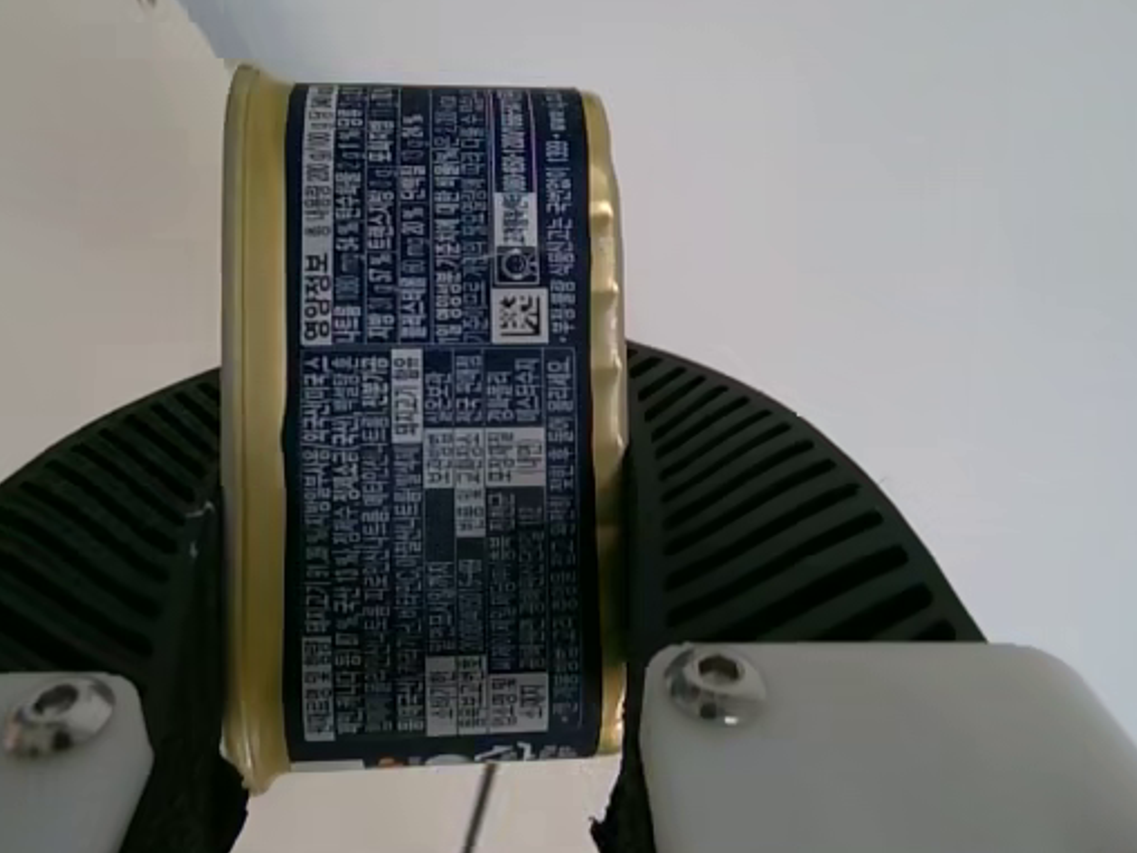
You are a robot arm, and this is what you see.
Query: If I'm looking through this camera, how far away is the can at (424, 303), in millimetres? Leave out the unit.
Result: 103
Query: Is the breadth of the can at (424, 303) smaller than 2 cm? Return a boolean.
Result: False
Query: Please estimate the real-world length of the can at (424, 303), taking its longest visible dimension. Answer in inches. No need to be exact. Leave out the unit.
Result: 3
